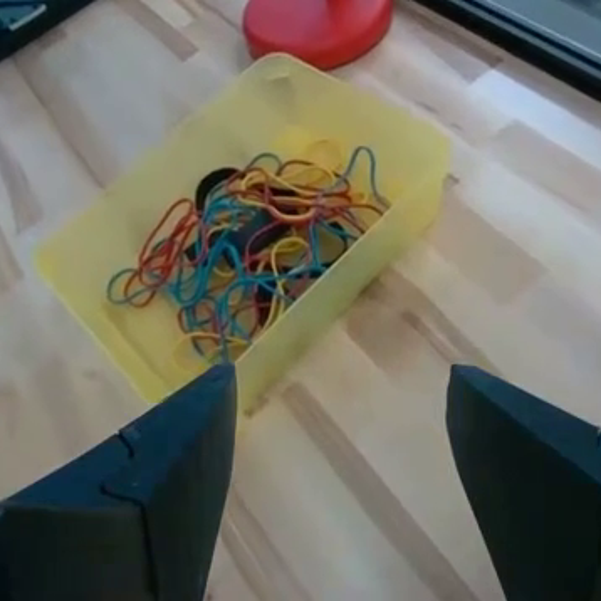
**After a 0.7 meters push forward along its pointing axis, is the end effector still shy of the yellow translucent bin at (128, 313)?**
no

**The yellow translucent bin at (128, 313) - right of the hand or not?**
no

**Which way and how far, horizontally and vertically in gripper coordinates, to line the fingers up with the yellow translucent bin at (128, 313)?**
0.145 meters left / 0.102 meters down

